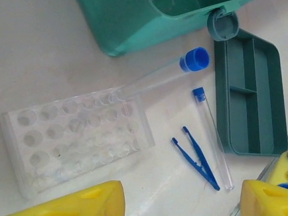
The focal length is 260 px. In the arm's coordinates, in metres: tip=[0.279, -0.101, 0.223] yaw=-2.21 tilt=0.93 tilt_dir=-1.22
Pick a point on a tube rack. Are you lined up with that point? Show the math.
Tube rack: pixel (71, 140)
Spot straight below the gripper: (56, 181)
Offset right in the picture ≈ 0.006 m
Offset up in the picture ≈ 0.039 m
Picture right, in the arm's axes = (cos(yaw), sin(yaw)) = (cos(-2.21), sin(-2.21)) = (-0.597, -0.803)
Picture up, in the arm's axes = (-sin(yaw), cos(yaw)) = (0.803, -0.597)
Move = offset right × picture right + offset up × picture up = 0.006 × (-0.597, -0.803) + 0.039 × (0.803, -0.597) = (0.028, -0.028) m
Target = tip + move = (0.279, -0.101) + (0.028, -0.028) = (0.307, -0.129) m
Length of the move = √(0.028² + (-0.028)²) = 0.040 m
Lined up (within 0.02 m)? 0.040 ≥ 0.02, so no
